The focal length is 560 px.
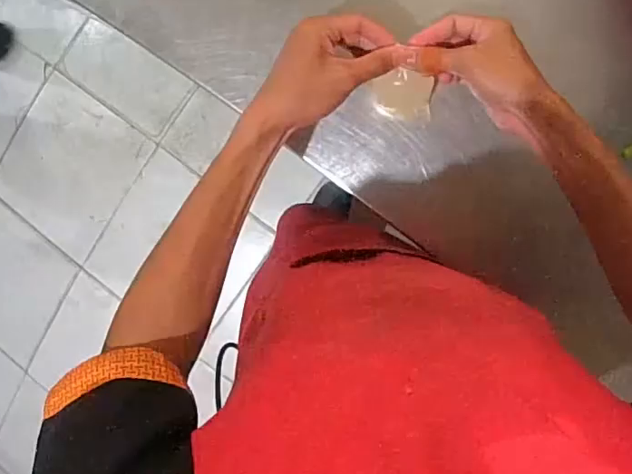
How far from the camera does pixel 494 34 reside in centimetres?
41.4

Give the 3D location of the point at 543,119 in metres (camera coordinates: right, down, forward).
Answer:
(0.171, -0.092, 0.391)

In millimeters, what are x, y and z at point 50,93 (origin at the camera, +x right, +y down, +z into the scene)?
(-772, -431, 1461)

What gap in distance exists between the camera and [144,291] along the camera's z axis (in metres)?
0.380

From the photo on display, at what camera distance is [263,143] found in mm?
409

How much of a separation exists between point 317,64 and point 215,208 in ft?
0.436

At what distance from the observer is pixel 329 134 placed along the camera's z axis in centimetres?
53.9

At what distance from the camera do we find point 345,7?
513mm

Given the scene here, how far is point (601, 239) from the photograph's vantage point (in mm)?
387

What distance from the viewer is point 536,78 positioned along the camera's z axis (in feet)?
1.277

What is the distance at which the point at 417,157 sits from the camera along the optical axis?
1.741ft

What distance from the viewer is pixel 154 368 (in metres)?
0.352

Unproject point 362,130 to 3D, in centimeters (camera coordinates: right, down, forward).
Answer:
(4.5, -10.4, 53.6)
